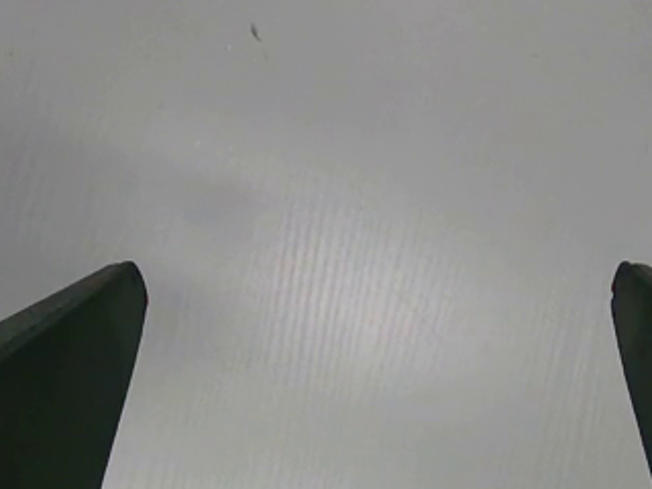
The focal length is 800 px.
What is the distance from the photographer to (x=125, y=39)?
0.32 m

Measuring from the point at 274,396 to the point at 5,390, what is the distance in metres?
0.25

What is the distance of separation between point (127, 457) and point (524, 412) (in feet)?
0.58

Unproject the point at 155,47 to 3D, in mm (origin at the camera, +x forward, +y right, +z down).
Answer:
(326, -71, -80)

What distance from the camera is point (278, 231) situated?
1.120 feet

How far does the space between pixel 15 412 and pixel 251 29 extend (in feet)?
0.85

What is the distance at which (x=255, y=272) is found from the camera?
33.9cm

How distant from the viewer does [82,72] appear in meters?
0.32

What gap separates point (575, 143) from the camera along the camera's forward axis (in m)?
0.38

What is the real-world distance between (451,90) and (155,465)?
0.669 ft

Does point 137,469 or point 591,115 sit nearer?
point 137,469

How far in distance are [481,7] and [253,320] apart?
176 millimetres

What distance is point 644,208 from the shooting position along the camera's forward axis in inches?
15.11

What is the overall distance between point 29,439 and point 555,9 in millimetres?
332

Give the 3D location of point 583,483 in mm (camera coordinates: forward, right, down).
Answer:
(382, 123, 115)

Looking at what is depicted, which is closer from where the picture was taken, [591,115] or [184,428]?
[184,428]

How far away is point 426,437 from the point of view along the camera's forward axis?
14.21 inches

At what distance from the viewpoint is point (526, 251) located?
36.9 centimetres

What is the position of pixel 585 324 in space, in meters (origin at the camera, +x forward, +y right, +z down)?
(0.377, 0.123, 0.039)

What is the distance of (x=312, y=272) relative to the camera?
0.34 meters
